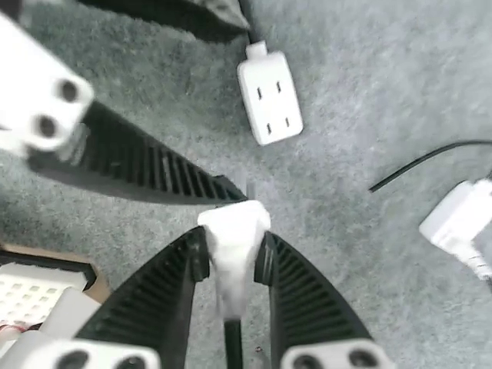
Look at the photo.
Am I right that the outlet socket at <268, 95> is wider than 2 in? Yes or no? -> No.
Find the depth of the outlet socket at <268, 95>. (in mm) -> Approximately 204 mm.
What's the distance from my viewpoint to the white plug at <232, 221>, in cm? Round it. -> Approximately 11 cm.
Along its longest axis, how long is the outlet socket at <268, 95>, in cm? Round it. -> Approximately 6 cm.
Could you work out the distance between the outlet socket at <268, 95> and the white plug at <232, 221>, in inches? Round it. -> Approximately 4 in.
